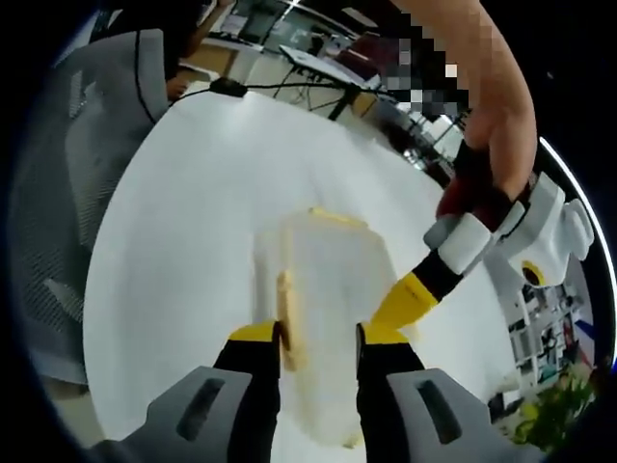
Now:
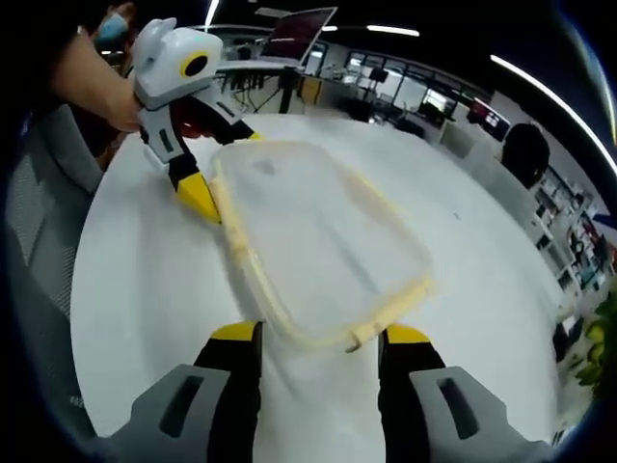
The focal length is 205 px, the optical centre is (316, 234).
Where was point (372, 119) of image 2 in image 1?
[408, 152]
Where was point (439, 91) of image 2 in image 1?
hidden
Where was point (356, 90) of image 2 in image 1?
[404, 119]
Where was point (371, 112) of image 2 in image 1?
[410, 145]
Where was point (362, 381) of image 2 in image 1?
[323, 334]
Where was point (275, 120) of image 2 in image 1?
[324, 125]
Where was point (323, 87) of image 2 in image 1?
[375, 105]
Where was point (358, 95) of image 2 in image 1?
[404, 125]
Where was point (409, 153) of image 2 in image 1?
[423, 197]
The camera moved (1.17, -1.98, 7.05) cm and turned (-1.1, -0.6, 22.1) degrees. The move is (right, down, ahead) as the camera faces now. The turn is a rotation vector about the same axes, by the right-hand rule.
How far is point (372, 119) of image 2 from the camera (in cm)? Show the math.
In image 1: (408, 152)
Lens distortion: too large to triangulate
Depth by eye ≈ 415.6 cm
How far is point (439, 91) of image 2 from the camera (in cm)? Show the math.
In image 1: hidden, so can't triangulate
Depth by eye ≈ 353.2 cm
